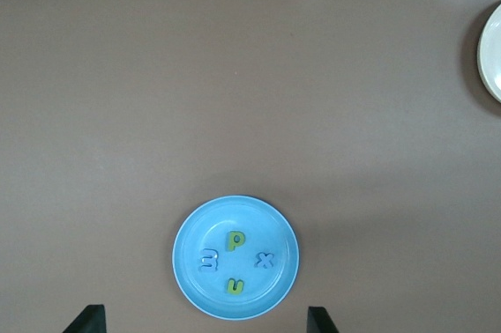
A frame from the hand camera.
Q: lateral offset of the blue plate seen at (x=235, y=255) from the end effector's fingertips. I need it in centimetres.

2.3 to the right

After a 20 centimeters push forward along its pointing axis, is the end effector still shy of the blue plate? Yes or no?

yes

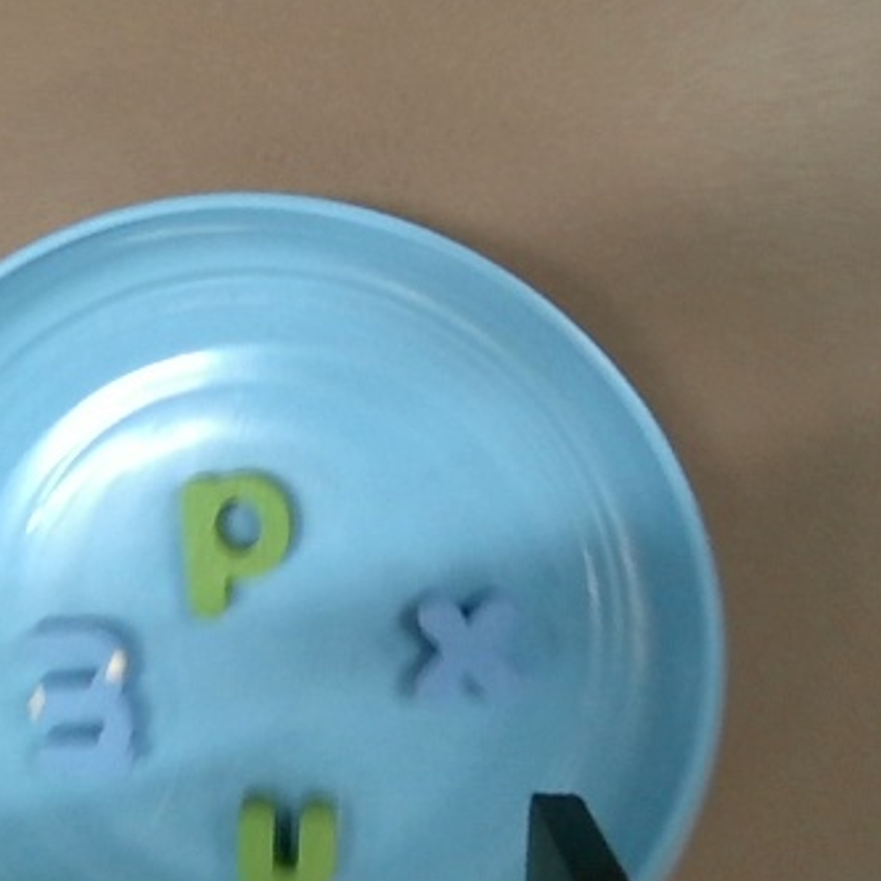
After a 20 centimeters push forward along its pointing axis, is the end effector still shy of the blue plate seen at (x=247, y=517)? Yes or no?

no

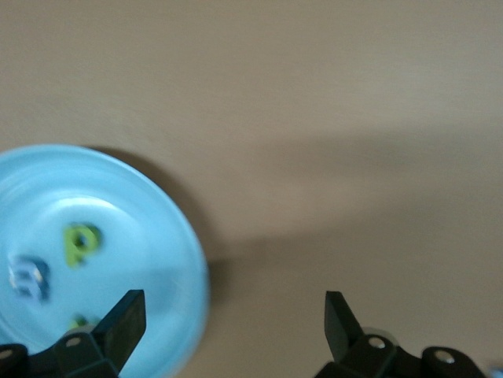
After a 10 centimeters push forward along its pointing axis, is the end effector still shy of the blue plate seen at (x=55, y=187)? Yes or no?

no

